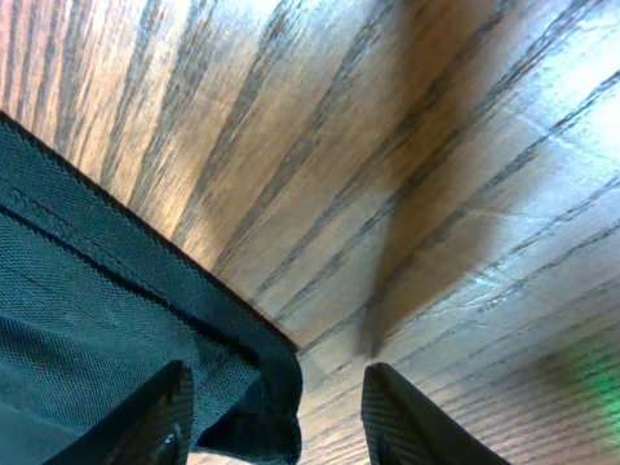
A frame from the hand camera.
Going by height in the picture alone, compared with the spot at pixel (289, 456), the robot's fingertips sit higher.
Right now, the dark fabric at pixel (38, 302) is 6.3 cm from the gripper tips.
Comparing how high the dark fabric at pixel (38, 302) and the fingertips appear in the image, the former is higher.
